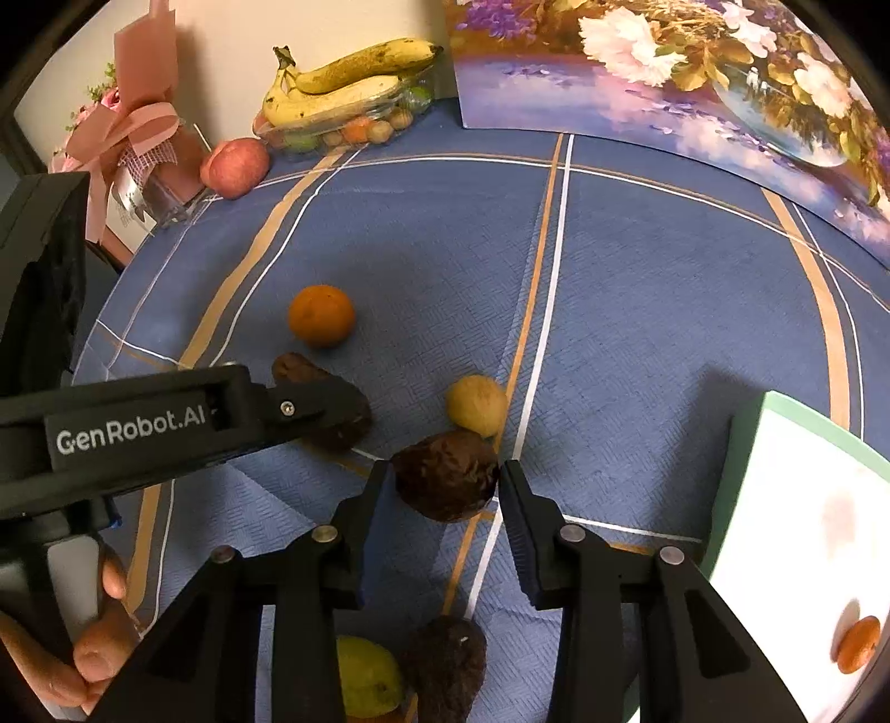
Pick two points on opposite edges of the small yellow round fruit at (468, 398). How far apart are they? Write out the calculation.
Actual size ~ 2.5 cm
Opposite edges: (448, 389), (505, 416)
Size in the image = sqrt((505 - 448)**2 + (416 - 389)**2) = 63 px
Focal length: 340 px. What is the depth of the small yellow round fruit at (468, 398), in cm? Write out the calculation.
Depth = focal length * actual size / size in the image = 340 * 2.5 / 63 = 13.5 cm
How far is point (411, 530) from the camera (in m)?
0.13
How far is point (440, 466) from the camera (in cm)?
11.4
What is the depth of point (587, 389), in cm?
14.0
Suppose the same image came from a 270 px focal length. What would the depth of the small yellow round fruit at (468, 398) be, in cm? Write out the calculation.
Depth = focal length * actual size / size in the image = 270 * 2.5 / 63 = 10.7 cm
